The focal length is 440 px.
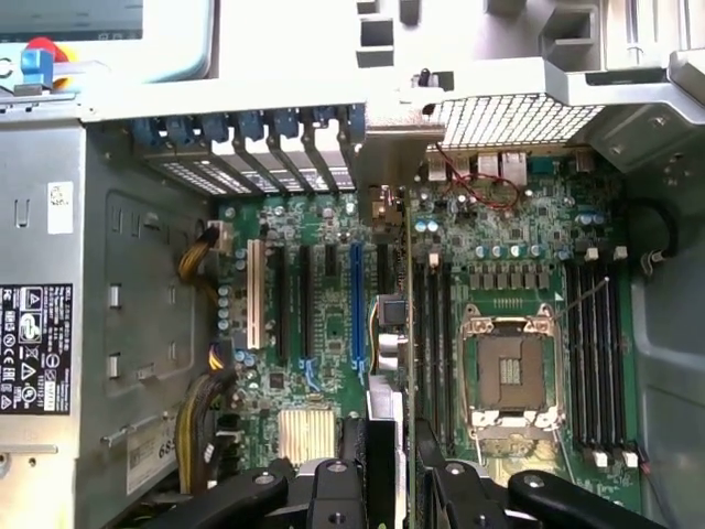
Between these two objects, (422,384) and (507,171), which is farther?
(422,384)

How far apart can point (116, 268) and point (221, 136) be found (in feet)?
0.311

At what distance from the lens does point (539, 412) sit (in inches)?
12.72

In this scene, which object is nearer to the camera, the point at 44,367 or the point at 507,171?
the point at 44,367

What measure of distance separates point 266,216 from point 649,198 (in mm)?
284

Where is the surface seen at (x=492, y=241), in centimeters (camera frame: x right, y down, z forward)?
(11.0, -2.2, 33.8)

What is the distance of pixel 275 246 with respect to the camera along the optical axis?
34.9cm

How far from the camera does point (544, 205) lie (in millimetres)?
336

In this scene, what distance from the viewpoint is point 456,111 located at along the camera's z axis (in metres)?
0.248

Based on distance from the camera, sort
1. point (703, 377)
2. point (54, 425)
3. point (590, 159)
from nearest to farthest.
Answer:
point (54, 425)
point (703, 377)
point (590, 159)

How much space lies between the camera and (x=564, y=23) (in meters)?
0.331

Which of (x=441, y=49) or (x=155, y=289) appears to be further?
(x=441, y=49)

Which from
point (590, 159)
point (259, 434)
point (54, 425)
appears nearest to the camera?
point (54, 425)

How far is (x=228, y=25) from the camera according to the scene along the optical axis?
1.273ft

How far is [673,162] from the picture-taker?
0.252 m

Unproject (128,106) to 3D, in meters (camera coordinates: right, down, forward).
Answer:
(-0.110, -0.080, 0.211)

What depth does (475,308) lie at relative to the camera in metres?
0.334

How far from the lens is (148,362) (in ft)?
0.885

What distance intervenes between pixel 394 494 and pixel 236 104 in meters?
0.179

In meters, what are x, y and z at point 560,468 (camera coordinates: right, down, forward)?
(0.156, 0.149, 0.322)

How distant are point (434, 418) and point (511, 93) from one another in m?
0.236

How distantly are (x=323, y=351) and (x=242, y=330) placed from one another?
68 mm

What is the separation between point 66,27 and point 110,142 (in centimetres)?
22.8
